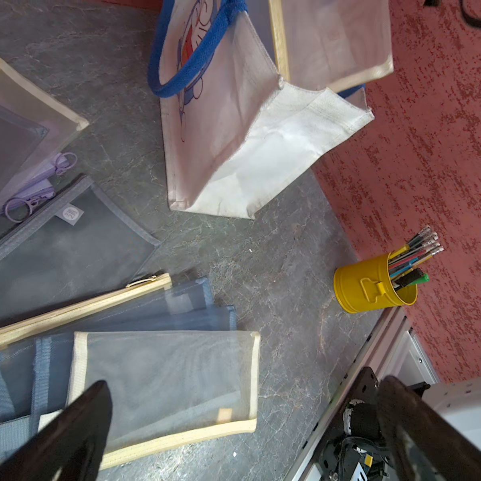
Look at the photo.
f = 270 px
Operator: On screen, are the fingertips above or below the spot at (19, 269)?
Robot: below
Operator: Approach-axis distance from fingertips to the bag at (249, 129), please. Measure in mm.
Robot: 211 millimeters
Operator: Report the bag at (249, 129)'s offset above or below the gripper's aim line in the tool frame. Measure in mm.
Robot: up by 59 millimeters
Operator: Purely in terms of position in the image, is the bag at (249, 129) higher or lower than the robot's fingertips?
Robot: higher
